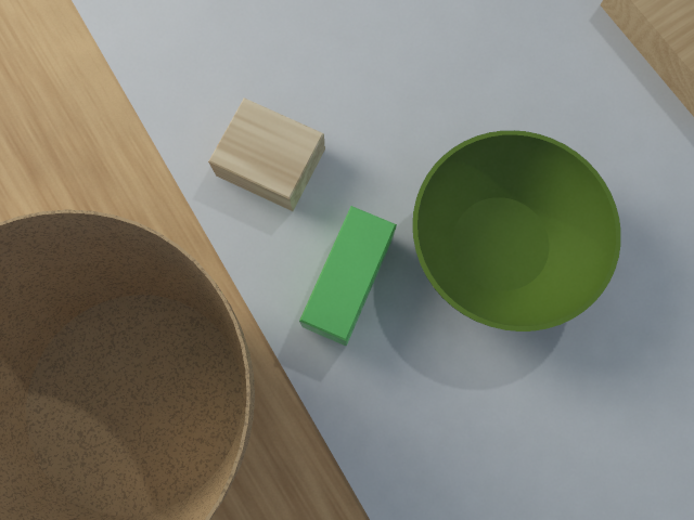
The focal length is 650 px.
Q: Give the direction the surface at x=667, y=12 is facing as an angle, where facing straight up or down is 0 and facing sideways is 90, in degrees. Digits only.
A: 0
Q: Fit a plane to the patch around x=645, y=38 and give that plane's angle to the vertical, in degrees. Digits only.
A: 0
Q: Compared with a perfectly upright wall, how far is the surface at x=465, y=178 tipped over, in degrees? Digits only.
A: 41
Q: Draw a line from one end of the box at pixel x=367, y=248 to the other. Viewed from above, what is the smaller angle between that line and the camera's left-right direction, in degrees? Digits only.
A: 67
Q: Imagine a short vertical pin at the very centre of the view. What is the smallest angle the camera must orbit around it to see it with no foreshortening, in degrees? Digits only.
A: 77
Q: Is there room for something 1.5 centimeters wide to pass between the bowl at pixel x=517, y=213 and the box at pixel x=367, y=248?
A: no
